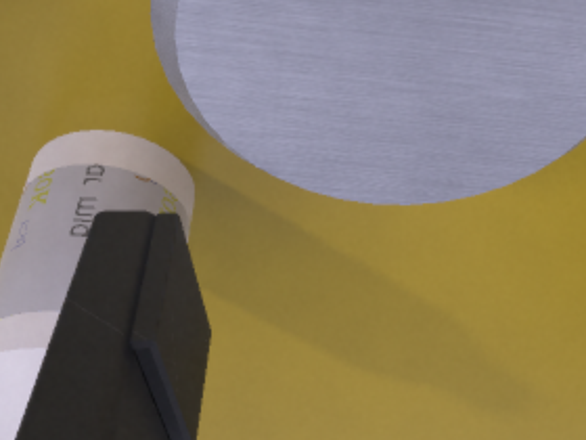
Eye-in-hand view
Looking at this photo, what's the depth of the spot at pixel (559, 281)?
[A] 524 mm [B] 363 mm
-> [B] 363 mm
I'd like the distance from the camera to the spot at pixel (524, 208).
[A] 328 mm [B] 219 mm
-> [A] 328 mm
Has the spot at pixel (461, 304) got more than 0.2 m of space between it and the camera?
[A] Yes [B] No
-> [A] Yes
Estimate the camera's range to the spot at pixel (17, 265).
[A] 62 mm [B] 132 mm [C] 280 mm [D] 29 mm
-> [C] 280 mm
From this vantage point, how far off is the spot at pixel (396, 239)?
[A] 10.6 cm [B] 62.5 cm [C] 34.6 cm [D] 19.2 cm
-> [C] 34.6 cm
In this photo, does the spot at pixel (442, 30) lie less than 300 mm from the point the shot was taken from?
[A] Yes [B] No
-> [A] Yes
